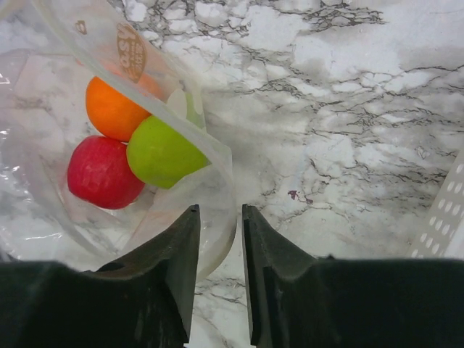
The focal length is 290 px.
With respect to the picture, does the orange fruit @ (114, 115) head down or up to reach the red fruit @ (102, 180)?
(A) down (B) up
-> (A) down
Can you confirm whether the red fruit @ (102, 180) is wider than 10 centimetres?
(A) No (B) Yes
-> (A) No
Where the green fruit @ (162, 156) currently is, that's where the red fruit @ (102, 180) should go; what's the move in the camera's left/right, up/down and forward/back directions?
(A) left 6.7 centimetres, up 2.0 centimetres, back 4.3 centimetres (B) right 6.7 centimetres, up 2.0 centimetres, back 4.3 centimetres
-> (B) right 6.7 centimetres, up 2.0 centimetres, back 4.3 centimetres
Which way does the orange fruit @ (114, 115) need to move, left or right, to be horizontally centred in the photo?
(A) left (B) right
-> (B) right
